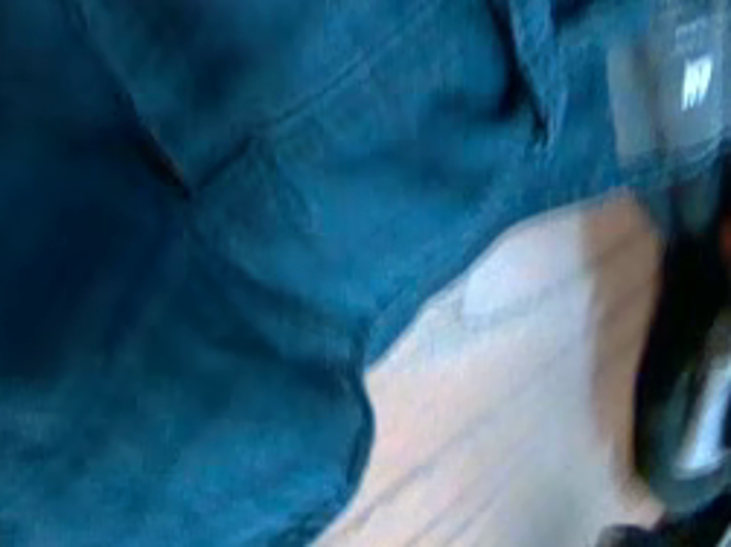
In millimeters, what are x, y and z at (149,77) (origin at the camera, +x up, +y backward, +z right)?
(24, -111, -26)

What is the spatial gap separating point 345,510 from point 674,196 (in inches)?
5.84

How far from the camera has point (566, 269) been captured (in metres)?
0.245

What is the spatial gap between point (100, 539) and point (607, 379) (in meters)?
0.203

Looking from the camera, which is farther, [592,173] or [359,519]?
[592,173]

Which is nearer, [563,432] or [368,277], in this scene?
[368,277]

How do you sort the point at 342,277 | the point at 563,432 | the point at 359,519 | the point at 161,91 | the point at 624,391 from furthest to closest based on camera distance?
the point at 624,391, the point at 563,432, the point at 359,519, the point at 342,277, the point at 161,91

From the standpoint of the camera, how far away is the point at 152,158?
0.116 m

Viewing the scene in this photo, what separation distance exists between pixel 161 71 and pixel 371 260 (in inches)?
2.25

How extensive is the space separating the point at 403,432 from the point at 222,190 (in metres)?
0.086

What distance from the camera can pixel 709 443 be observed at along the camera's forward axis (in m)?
0.323

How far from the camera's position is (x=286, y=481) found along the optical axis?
0.150 m

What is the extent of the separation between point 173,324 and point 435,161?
0.059 metres

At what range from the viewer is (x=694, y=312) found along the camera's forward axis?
30.5 cm

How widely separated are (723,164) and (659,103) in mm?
58

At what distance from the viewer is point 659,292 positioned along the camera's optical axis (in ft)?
1.025

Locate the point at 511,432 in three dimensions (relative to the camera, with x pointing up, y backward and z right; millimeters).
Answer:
(-39, -245, 34)

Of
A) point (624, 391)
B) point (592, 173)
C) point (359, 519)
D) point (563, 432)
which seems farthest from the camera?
point (624, 391)

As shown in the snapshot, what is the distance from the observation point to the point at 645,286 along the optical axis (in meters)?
0.300

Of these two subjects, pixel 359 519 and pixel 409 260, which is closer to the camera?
pixel 409 260

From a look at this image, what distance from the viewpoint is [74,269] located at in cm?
11.0

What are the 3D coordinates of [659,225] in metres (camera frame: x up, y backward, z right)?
(0.014, -0.292, 0.082)

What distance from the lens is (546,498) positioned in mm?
282
